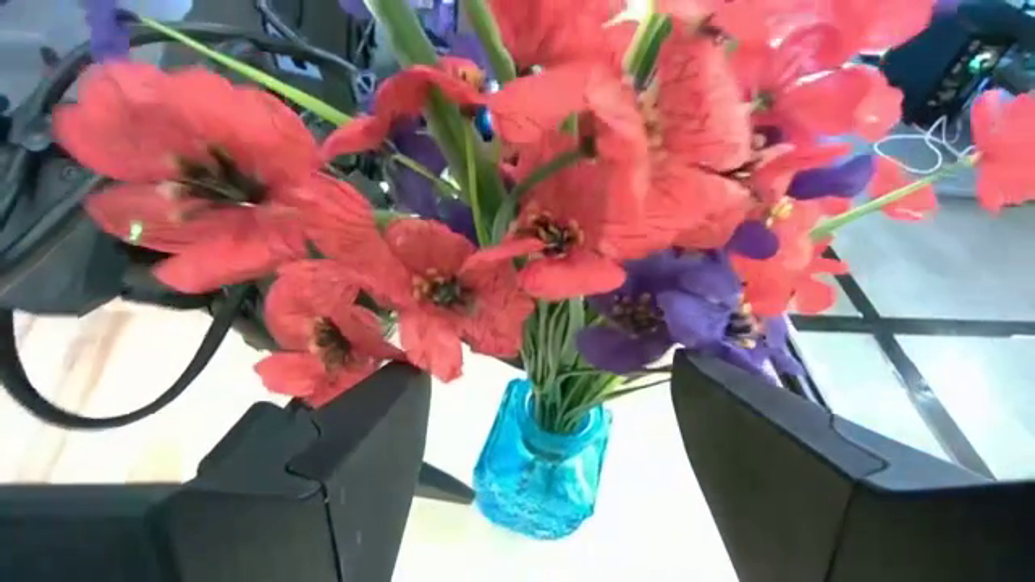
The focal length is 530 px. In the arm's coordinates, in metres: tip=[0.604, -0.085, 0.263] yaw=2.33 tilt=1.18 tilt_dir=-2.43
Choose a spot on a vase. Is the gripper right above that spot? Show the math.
Vase: at (542, 471)
Where the gripper would land: (564, 374)
Error right in the picture ≈ 0.022 m (measured parallel to the ground, though from here the point appears left of the landing spot)
Error up in the picture ≈ 0.066 m (measured parallel to the ground, though from here the point appears below the landing spot)
Picture right, in the arm's axes = (cos(yaw), sin(yaw)) = (cos(2.33), sin(2.33)) = (-0.688, 0.725)
Picture up, in the arm's axes = (-sin(yaw), cos(yaw)) = (-0.725, -0.688)
Move = error right × picture right + error up × picture up = 0.022 × (-0.688, 0.725) + 0.066 × (-0.725, -0.688) = (-0.063, -0.029) m
New position = tip + move = (0.604, -0.085) + (-0.063, -0.029) = (0.541, -0.114) m
Distance to move = √((-0.063)² + (-0.029)²) = 0.069 m
Lined up (within 0.02 m)? 0.069 ≥ 0.02, so no
